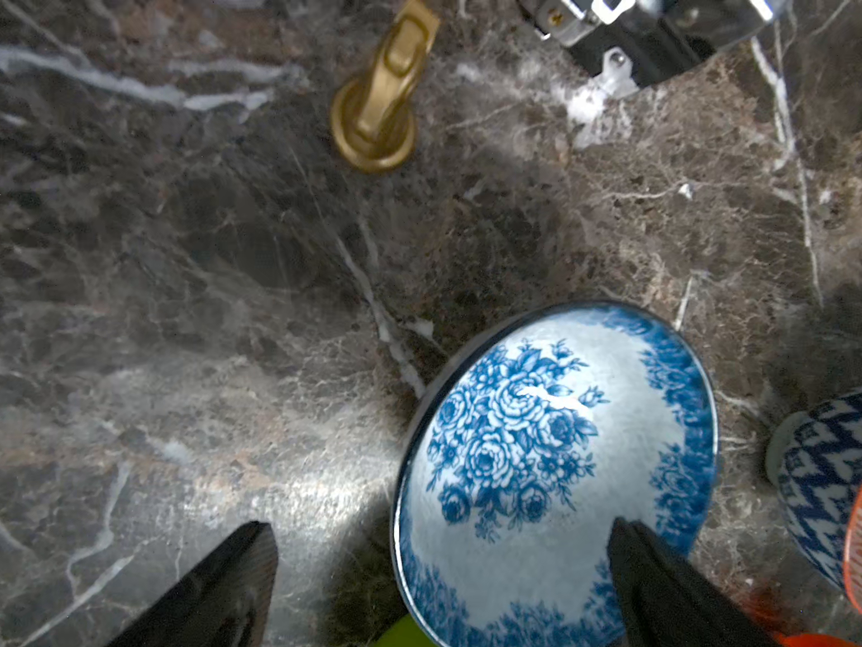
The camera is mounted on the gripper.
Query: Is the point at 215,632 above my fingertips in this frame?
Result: No.
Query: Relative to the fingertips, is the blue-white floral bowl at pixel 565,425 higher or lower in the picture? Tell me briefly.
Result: In the picture, the blue-white floral bowl at pixel 565,425 appears higher than the fingertips.
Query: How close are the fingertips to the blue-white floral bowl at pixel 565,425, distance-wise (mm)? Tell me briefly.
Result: My estimate: 74 millimetres.
